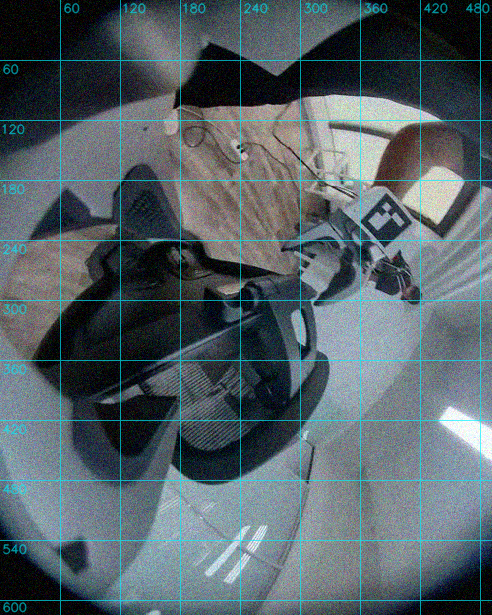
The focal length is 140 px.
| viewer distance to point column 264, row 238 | 1.48 meters. |
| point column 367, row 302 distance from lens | 1.93 meters. |
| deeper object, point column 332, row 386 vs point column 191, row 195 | Point column 332, row 386. |
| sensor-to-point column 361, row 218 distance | 0.15 meters. |
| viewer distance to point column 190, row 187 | 0.73 meters. |
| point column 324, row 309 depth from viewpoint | 2.26 meters. |
